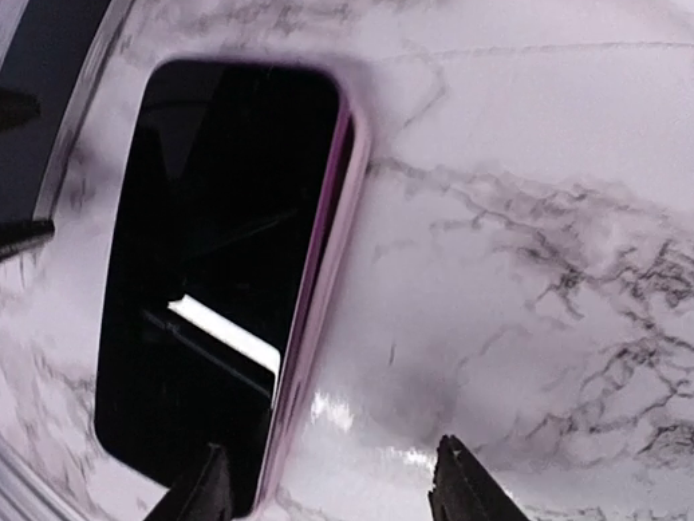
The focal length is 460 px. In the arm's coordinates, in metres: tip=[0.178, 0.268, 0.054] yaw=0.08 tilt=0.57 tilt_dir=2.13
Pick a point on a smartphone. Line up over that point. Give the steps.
Smartphone: pixel (249, 150)
Spot straight below the gripper: (373, 404)
Gap right in the picture ≈ -0.032 m
Gap up in the picture ≈ 0.078 m
Picture right, in the arm's axes = (cos(yaw), sin(yaw)) = (cos(0.08), sin(0.08)) = (0.997, 0.080)
Picture up, in the arm's axes = (-sin(yaw), cos(yaw)) = (-0.080, 0.997)
Move = gap right · picture right + gap up · picture up = -0.032 · (0.997, 0.080) + 0.078 · (-0.080, 0.997) = (-0.038, 0.075) m
Target = tip + move = (0.178, 0.268) + (-0.038, 0.075) = (0.140, 0.343) m
Distance to move = √((-0.038)² + 0.075²) = 0.084 m
Already lined up (within 0.02 m)? 0.084 ≥ 0.02, so no
